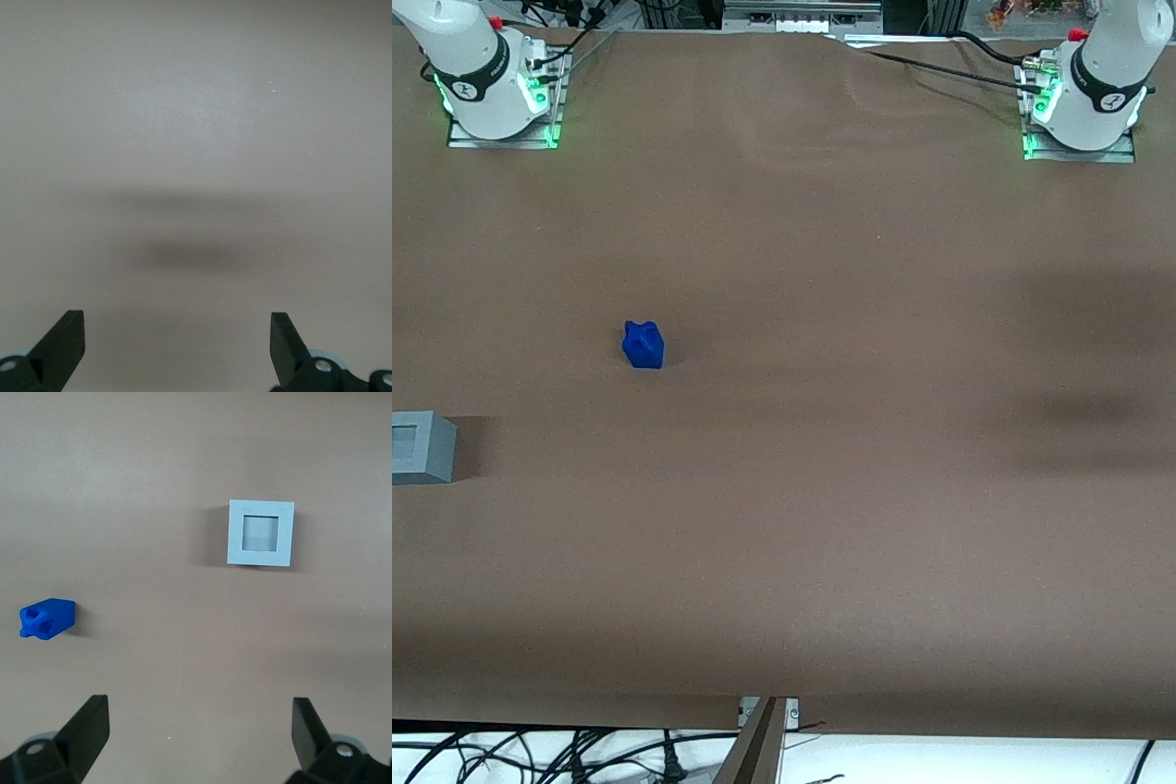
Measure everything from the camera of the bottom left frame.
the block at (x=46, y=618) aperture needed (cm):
8.9
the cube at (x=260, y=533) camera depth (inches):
18.1
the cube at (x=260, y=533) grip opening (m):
0.089
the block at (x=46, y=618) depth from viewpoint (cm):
47.7
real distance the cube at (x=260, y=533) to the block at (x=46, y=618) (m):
0.348
